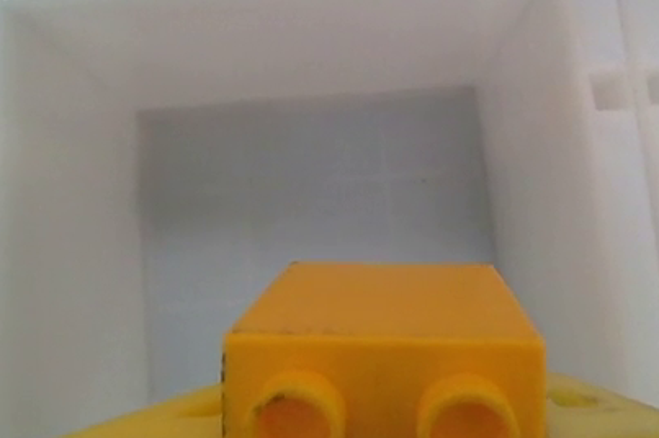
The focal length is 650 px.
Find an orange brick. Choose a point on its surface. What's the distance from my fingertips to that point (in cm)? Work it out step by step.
Where the fingertips would meet: pixel (389, 403), depth ≈ 9.4 cm
Orange brick: pixel (381, 368), depth ≈ 6.1 cm
Forward = object depth − fingertip depth = 6.1 − 9.4 = -3.3 cm
Right of the fingertips ≈ -0.1 cm
Down from the fingertips ≈ -1.5 cm
Total distance = √(forward² + right² + down²) = √((-3.3)² + (-0.1)² + (-1.5)²) = 3.6 cm
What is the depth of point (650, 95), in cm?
11.3
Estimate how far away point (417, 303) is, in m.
0.074
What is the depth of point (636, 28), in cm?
11.5
